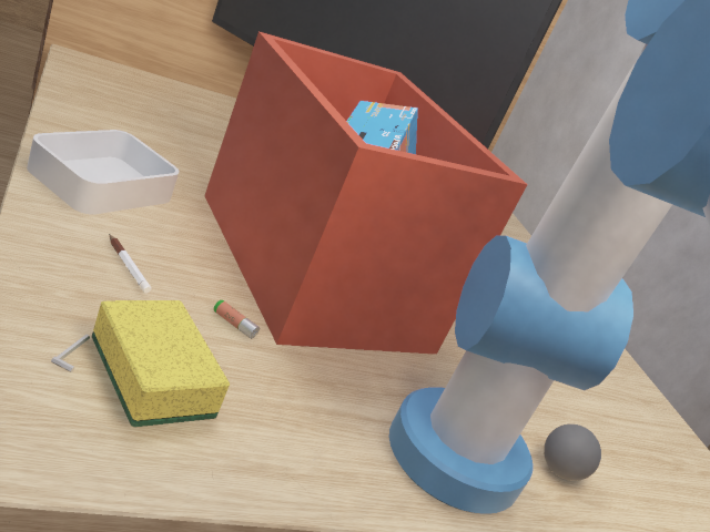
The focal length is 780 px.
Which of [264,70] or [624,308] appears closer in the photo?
[624,308]

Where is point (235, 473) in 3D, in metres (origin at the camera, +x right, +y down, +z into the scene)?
(-0.092, 0.161, 0.600)

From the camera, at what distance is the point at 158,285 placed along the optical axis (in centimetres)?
77.9

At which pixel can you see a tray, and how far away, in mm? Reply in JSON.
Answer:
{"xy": [101, 165], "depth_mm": 947}

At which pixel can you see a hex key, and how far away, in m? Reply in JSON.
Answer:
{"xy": [68, 351], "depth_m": 0.638}

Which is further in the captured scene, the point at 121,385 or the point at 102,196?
the point at 102,196

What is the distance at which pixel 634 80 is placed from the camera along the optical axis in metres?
0.402

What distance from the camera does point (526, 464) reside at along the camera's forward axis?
27.36 inches

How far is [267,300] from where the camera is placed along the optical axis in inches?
31.38

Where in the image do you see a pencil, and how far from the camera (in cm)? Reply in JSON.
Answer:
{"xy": [130, 265], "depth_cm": 77.6}

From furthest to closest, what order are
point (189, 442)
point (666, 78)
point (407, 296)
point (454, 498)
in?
1. point (407, 296)
2. point (454, 498)
3. point (189, 442)
4. point (666, 78)

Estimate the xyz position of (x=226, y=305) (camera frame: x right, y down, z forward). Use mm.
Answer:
(-127, 39, 769)

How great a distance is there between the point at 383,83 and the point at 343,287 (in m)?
0.339

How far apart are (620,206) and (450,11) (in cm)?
59.1

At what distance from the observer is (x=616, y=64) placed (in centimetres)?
174.8

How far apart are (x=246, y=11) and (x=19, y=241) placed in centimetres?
62.5

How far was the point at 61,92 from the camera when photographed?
3.601 feet

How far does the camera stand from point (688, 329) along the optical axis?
200.3cm

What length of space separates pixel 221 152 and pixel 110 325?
0.372 meters

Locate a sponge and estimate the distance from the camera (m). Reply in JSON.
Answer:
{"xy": [158, 362], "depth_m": 0.615}

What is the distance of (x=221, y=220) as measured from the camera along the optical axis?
0.932 meters
